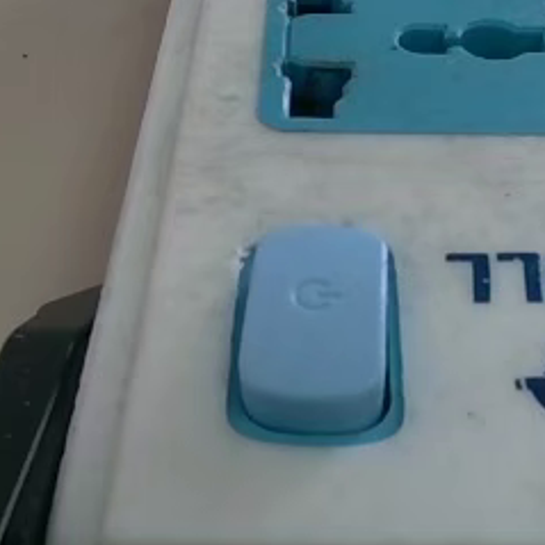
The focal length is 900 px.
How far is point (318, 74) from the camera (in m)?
0.09
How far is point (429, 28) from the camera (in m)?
0.10
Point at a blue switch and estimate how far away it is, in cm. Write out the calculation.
Location: (318, 302)
Edge pixels: (239, 327), (389, 334)
Apparent span = sqrt((389 - 239)^2 + (334 - 327)^2) = 150 px
True span: about 1.1 cm
Distance from the camera = focal length * true span / apparent span = 900 * 1.1 / 150 = 6.6 cm
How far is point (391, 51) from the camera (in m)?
0.09
